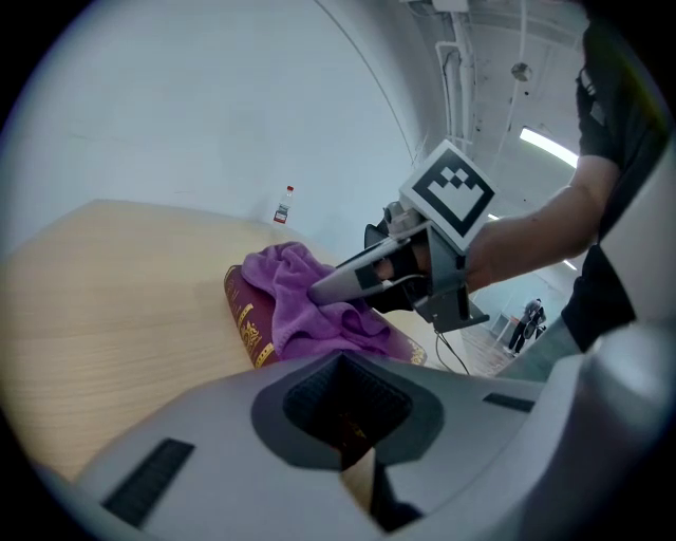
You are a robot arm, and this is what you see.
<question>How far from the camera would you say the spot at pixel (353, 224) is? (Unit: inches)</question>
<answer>61 in</answer>
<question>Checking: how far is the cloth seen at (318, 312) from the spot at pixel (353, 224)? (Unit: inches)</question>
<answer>60 in</answer>
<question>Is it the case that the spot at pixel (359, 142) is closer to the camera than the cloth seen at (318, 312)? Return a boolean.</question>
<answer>False</answer>
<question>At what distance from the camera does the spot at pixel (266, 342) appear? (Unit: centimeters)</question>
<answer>11 cm</answer>
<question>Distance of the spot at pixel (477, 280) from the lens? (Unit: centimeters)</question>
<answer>13 cm</answer>
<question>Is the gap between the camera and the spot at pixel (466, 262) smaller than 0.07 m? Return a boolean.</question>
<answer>False</answer>
